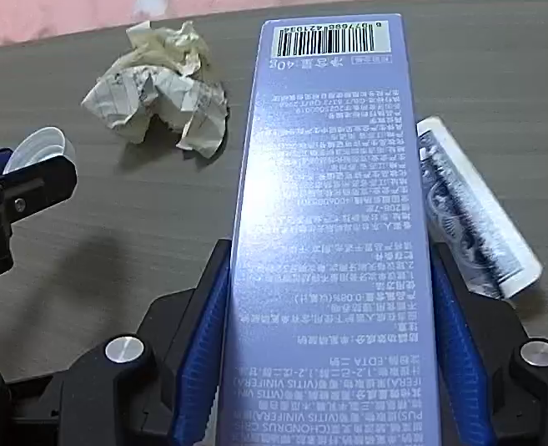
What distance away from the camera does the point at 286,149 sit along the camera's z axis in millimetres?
124

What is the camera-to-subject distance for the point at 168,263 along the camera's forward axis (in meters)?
0.23

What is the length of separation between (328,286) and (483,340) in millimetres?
35

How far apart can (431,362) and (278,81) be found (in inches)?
3.27

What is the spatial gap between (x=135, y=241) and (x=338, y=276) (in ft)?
0.53

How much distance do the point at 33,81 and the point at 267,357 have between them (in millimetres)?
371

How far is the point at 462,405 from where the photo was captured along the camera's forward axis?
0.267 feet

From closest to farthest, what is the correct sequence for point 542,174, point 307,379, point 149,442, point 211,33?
point 149,442 → point 307,379 → point 542,174 → point 211,33

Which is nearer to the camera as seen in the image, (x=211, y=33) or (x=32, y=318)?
(x=32, y=318)

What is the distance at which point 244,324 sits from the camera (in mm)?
105

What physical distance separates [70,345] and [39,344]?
0.02 metres

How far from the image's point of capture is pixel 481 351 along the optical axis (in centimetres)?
8.0

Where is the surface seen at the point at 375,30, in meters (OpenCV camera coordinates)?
(0.029, -0.055, 0.138)

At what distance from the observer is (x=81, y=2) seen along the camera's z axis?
0.64 meters

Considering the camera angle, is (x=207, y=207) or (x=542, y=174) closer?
(x=542, y=174)

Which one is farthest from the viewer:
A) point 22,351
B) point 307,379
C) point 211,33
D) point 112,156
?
point 211,33

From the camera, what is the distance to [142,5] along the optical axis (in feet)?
1.79

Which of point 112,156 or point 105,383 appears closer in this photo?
point 105,383

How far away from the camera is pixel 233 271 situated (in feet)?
0.36

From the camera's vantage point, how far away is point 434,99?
23.3 centimetres

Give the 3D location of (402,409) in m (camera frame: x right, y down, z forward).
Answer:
(0.023, 0.036, 0.090)

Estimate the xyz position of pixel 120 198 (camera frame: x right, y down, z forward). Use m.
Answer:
(-0.082, -0.011, 0.266)

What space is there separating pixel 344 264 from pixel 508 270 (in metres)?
0.08
